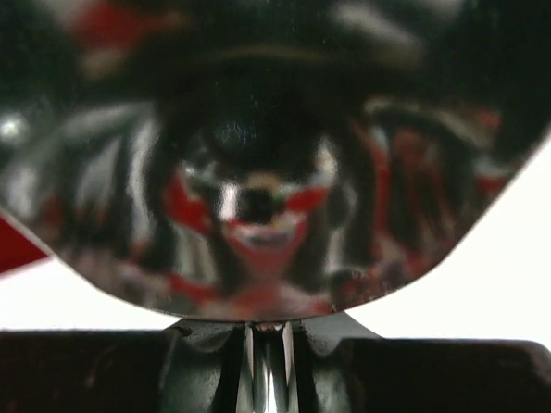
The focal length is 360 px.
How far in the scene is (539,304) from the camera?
13.71 inches

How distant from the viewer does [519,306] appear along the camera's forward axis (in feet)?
1.179

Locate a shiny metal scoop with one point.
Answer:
(263, 164)

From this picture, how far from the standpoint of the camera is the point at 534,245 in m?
0.326

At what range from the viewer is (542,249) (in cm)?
32.5
